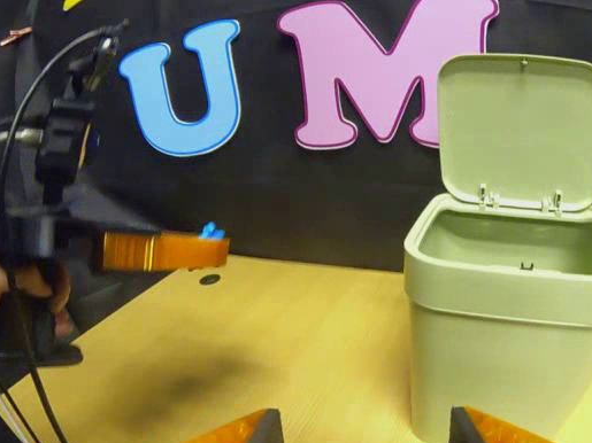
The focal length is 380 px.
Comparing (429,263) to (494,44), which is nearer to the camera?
(429,263)

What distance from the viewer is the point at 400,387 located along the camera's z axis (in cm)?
45.2

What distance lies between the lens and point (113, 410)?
1.562 ft

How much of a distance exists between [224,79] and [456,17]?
422 millimetres

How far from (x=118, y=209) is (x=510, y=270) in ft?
3.34

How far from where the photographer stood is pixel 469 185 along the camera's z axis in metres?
0.41

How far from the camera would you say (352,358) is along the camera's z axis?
53.7cm

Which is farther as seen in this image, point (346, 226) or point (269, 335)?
point (346, 226)

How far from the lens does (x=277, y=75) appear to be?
0.62 m

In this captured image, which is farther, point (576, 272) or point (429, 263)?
point (576, 272)

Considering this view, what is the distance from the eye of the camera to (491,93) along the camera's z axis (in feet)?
1.12

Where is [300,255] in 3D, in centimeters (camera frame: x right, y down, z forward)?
(1.0, 9.0, 87.4)

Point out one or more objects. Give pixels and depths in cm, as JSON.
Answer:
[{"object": "bin", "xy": [519, 328], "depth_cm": 23.4}]

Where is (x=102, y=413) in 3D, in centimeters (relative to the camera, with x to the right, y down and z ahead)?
(-33.7, 33.2, 46.7)

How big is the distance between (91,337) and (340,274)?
604mm

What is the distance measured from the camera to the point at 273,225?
844 millimetres

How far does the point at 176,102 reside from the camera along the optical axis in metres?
0.71

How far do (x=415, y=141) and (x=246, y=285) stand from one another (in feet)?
1.70
